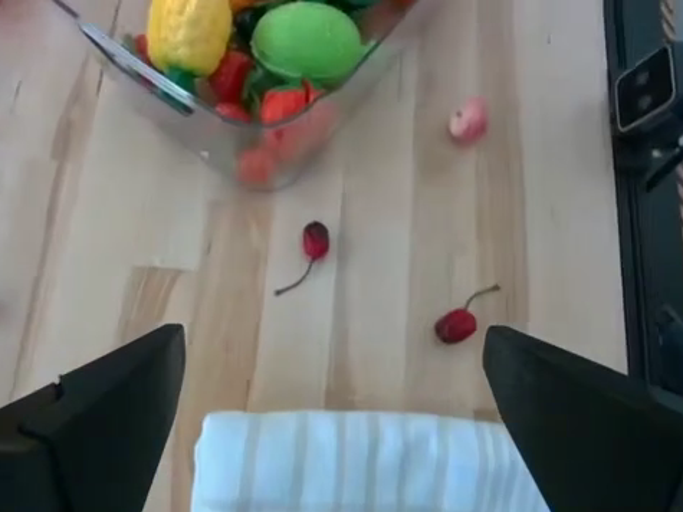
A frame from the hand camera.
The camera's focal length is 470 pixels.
To reach the white cloth seen at (363, 460), how far do I go left or right, up or down, forward or back?
(A) 0.027 m right, 0.130 m up, 0.102 m forward
(B) 0.027 m left, 0.130 m down, 0.102 m forward
(C) 0.027 m right, 0.130 m down, 0.102 m forward
(D) 0.027 m left, 0.130 m up, 0.102 m forward
Answer: C
